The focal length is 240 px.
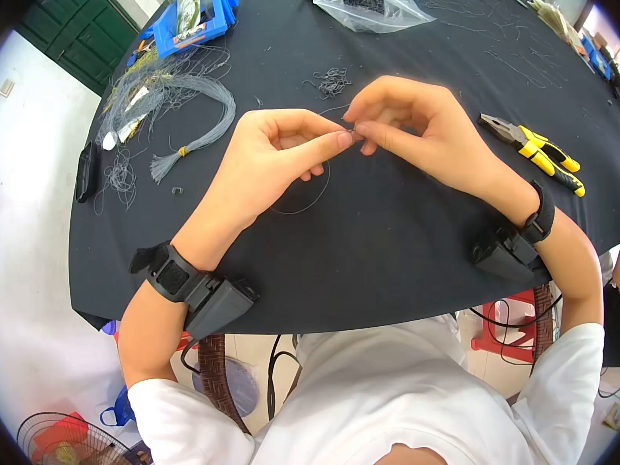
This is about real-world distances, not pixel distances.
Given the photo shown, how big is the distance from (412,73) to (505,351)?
829mm

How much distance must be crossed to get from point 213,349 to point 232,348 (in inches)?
32.27

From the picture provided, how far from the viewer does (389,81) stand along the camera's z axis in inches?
5.08

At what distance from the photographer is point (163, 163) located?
0.24m

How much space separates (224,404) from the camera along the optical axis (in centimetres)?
24.4

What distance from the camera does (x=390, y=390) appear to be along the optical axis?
19.3 centimetres

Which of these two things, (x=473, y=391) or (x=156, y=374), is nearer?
(x=473, y=391)

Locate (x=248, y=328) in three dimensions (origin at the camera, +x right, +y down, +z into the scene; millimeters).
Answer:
(-57, 89, 202)

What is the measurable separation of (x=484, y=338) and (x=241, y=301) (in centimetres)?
104.0

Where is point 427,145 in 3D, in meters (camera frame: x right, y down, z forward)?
(0.078, -0.058, 0.137)

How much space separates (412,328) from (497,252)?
0.22m

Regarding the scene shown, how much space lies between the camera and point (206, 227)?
0.493 ft

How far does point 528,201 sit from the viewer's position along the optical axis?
125 mm

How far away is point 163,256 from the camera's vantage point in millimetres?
150

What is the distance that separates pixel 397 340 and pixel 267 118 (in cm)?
32.9

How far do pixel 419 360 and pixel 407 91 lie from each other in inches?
12.74

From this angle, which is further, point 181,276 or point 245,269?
point 245,269

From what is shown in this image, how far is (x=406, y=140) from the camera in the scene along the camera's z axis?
0.471 ft

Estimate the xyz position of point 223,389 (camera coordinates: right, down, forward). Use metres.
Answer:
(-0.119, 0.214, 0.256)

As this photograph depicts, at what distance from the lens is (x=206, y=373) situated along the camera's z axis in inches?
10.41
